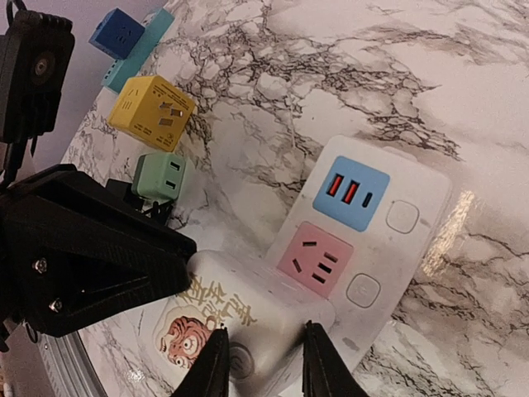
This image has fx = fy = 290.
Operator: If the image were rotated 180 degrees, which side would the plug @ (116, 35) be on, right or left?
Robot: right
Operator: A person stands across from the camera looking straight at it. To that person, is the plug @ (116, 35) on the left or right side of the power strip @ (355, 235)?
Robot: right
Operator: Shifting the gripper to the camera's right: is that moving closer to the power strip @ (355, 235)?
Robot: yes
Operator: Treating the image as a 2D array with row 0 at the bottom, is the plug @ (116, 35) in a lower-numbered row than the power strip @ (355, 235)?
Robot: no
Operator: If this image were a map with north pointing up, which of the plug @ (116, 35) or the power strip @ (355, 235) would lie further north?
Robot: the plug
